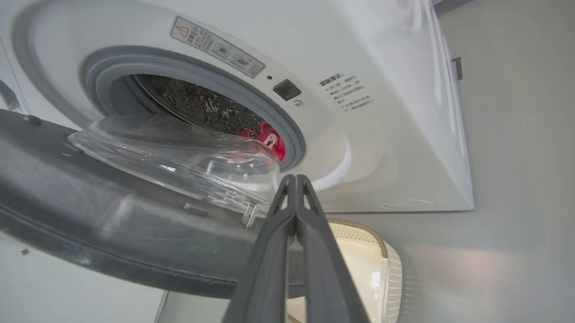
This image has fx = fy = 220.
Could you estimate how far the spot at [143, 24] is from the camera (cm)?
=> ~20.0 cm
Tell me the distance from the viewpoint to the spot at [223, 60]. Report lengths in cm.
=> ~22.0 cm
Guess how far the spot at [504, 283] is from the lens. Report lengths in cm.
=> ~37.0 cm
How far away does the spot at [477, 258] sit from the point where this was shot (cm)?
=> ~41.2 cm
is the spot at [285, 124] further away than 70 cm from cam
=> No
